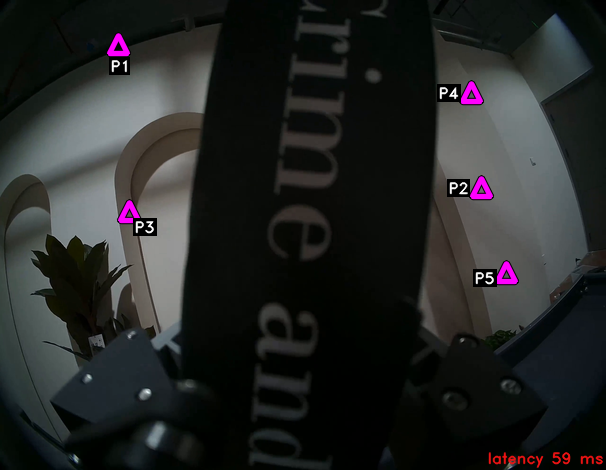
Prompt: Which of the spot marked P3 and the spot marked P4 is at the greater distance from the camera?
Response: The spot marked P4.

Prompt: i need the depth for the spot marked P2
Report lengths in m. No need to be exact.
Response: 1.6 m.

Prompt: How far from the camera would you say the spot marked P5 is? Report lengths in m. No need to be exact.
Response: 1.5 m.

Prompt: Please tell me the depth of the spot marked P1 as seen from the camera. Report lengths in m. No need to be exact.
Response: 1.3 m.

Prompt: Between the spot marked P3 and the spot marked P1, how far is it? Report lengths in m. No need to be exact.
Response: 1.4 m.

